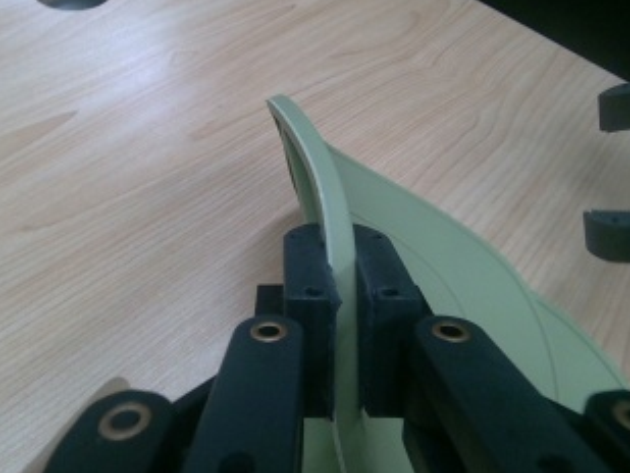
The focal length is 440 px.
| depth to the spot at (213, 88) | 25.2 cm |
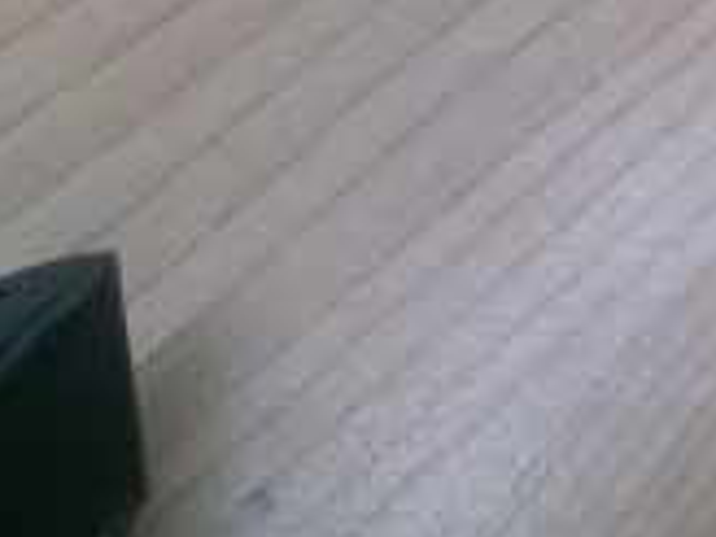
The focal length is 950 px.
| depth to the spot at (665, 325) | 9.9 cm |
